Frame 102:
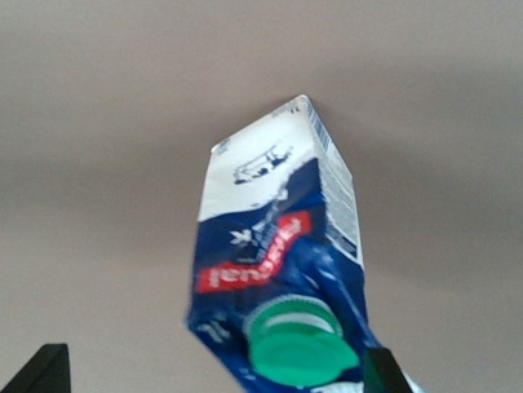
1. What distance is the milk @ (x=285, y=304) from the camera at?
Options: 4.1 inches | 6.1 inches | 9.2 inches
6.1 inches
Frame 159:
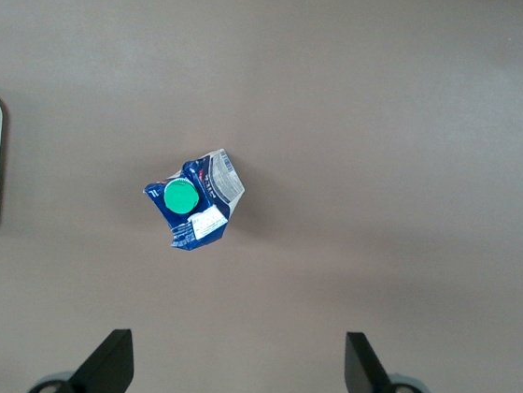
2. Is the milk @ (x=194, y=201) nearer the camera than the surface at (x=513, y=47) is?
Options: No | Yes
Yes
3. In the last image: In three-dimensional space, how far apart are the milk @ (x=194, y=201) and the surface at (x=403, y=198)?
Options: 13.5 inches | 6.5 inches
13.5 inches
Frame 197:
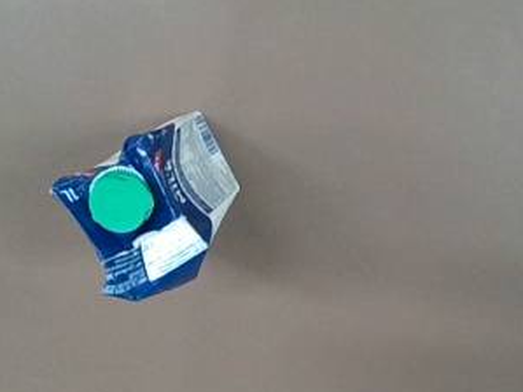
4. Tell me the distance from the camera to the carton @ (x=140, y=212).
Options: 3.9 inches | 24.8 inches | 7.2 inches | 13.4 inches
13.4 inches
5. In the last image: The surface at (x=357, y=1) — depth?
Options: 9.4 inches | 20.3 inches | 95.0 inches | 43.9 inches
20.3 inches
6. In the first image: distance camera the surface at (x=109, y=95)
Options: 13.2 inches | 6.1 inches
13.2 inches
